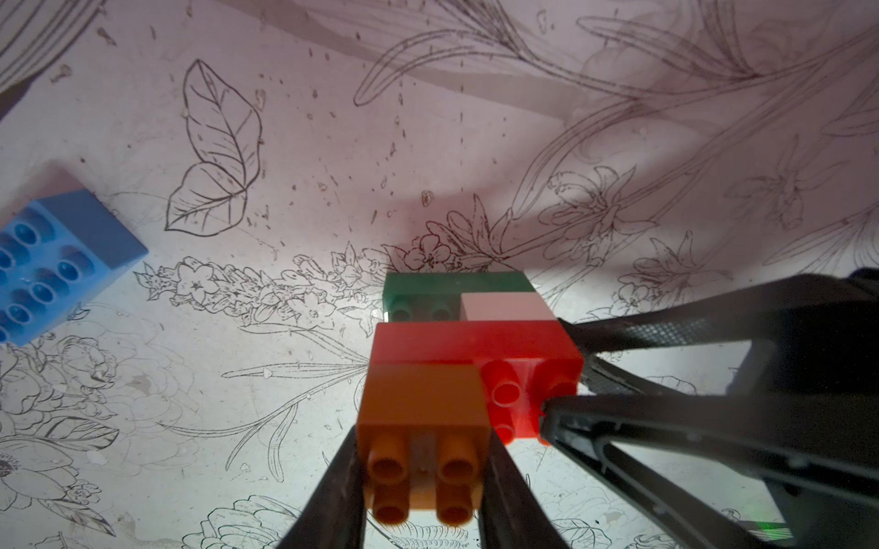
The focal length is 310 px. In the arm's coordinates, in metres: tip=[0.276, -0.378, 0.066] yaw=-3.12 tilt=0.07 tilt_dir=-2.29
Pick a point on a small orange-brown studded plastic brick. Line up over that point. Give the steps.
Small orange-brown studded plastic brick: at (422, 422)
Where the gripper would land: (426, 444)
Offset right in the picture ≈ -0.001 m
Offset up in the picture ≈ 0.026 m
Picture right, in the arm's axes = (cos(yaw), sin(yaw)) = (cos(-3.12), sin(-3.12)) = (-1.000, -0.022)
Picture up, in the arm's axes = (-sin(yaw), cos(yaw)) = (0.022, -1.000)
Move = offset right × picture right + offset up × picture up = -0.001 × (-1.000, -0.022) + 0.026 × (0.022, -1.000) = (0.002, -0.026) m
Goal = tip + move = (0.276, -0.378) + (0.002, -0.026) = (0.278, -0.404) m
Distance to move = √(0.002² + (-0.026)²) = 0.026 m
Lined up to begin with (within 0.02 m)? 0.026 ≥ 0.02, so no
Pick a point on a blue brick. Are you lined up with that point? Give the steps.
Blue brick: at (68, 248)
Where the gripper would land: (426, 444)
Offset right in the picture ≈ -0.127 m
Offset up in the picture ≈ 0.048 m
Picture right, in the arm's axes = (cos(yaw), sin(yaw)) = (cos(-3.12), sin(-3.12)) = (-1.000, -0.022)
Picture up, in the arm's axes = (-sin(yaw), cos(yaw)) = (0.022, -1.000)
Move = offset right × picture right + offset up × picture up = -0.127 × (-1.000, -0.022) + 0.048 × (0.022, -1.000) = (0.128, -0.045) m
Goal = tip + move = (0.276, -0.378) + (0.128, -0.045) = (0.404, -0.423) m
Distance to move = √(0.128² + (-0.045)²) = 0.136 m
Lined up (within 0.02 m)? 0.136 ≥ 0.02, so no
